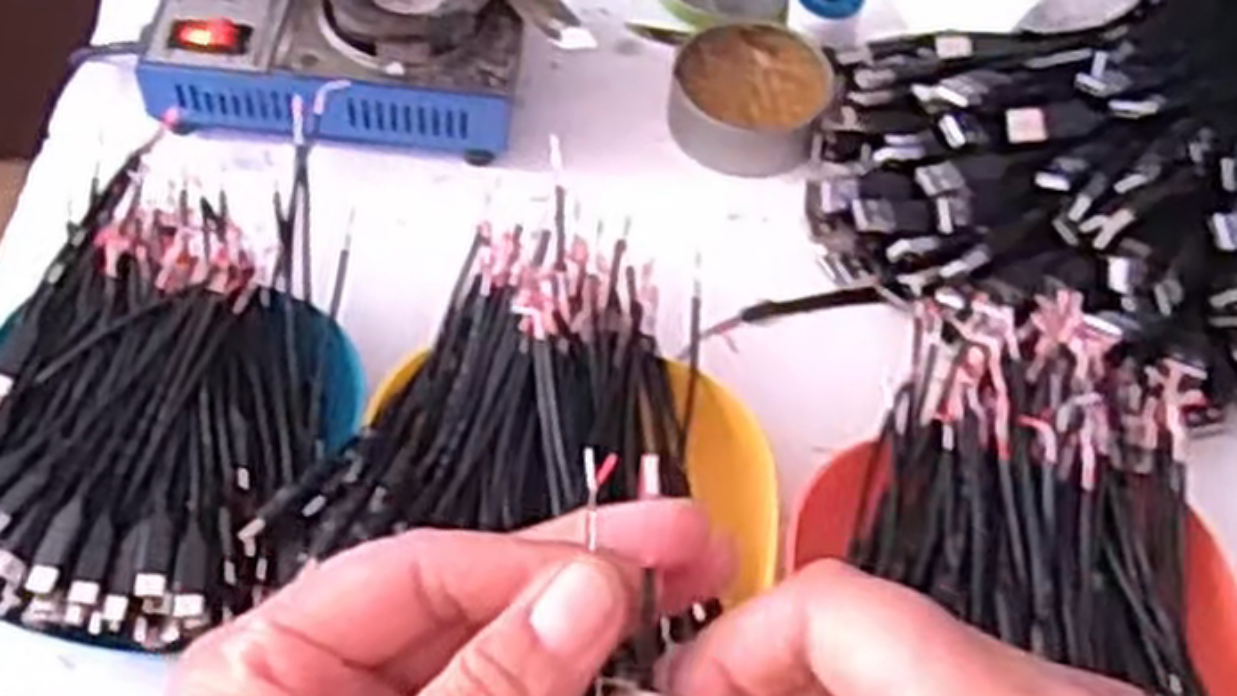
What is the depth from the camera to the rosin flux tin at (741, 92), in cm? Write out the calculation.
Edges: (667, 98), (833, 98)
Actual span across the view ≈ 6.9 cm
Apparent span = 833 - 667 = 166 px
Focal length ≈ 1420 px
Depth = focal length · actual span / apparent span = 1420 · 6.9 / 166 = 59.0 cm
